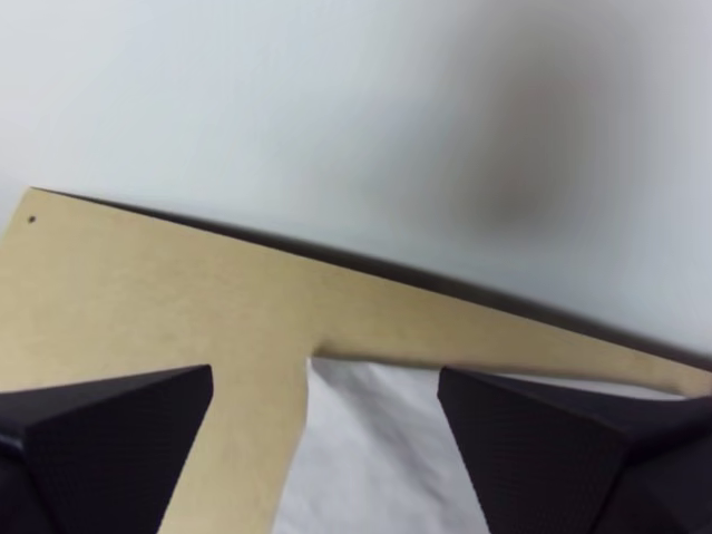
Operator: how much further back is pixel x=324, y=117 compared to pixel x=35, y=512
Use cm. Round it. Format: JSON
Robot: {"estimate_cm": 13}
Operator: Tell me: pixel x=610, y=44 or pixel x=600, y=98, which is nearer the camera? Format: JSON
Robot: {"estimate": "pixel x=610, y=44"}
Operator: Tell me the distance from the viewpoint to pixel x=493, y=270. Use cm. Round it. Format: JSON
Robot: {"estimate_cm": 27}
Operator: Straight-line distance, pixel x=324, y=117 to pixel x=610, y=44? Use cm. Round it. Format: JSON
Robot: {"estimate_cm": 13}
